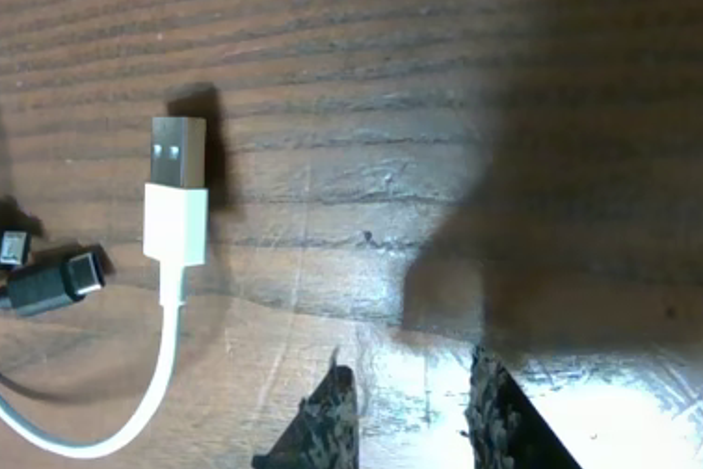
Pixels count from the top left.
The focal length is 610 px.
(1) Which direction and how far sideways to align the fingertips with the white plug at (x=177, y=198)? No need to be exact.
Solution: 39 mm left
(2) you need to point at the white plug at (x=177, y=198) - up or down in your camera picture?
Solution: Up
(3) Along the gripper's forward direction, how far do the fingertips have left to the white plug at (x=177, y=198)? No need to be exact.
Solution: 27 mm
